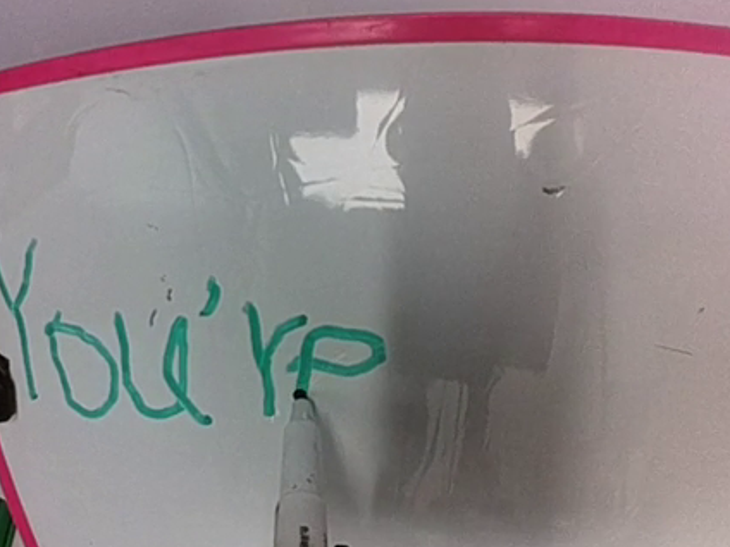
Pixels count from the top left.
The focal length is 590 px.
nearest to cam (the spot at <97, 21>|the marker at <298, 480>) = The marker at <298, 480>.
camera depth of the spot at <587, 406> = 13.0 cm.
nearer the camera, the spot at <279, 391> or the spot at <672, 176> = The spot at <672, 176>.
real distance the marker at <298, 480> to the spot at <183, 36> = 9.6 cm.
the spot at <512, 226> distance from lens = 11.9 cm.
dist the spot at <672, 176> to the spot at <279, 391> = 10.1 cm.
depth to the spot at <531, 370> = 12.9 cm.
